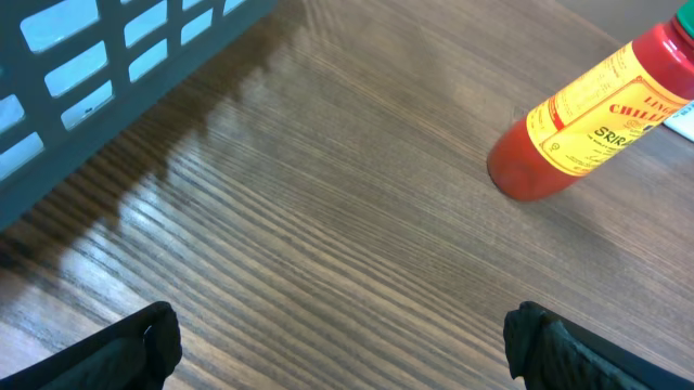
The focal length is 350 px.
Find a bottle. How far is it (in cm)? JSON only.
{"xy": [634, 90], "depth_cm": 19.2}
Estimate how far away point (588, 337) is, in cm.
7.1
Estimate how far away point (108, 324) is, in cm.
16.0
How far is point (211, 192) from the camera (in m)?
0.205
